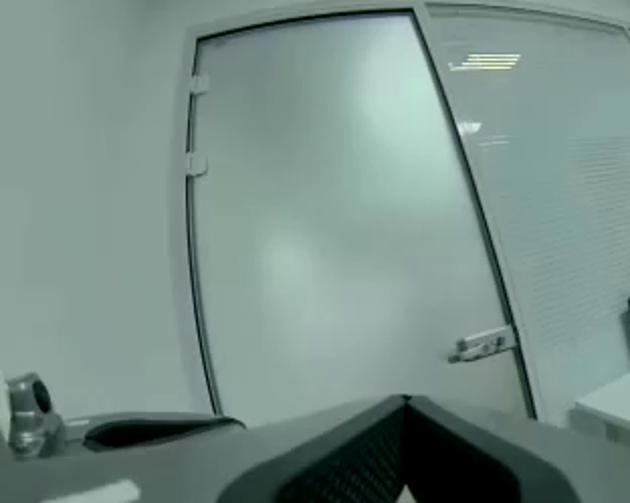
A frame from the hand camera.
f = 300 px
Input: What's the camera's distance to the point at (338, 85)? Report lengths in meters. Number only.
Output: 0.988
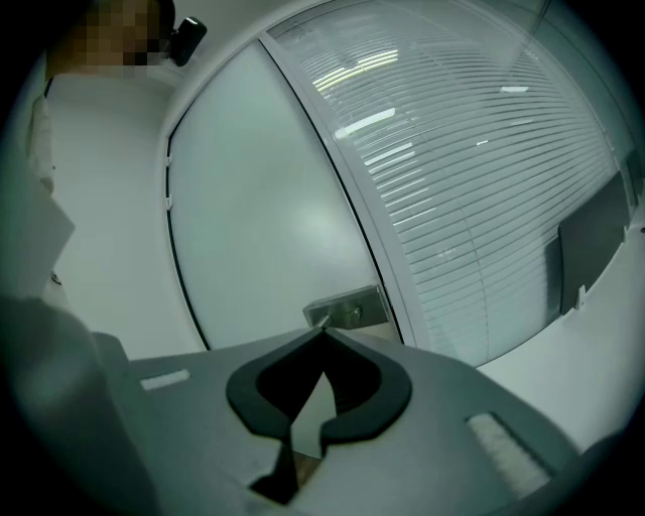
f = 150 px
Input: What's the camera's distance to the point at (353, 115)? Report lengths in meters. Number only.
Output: 0.285
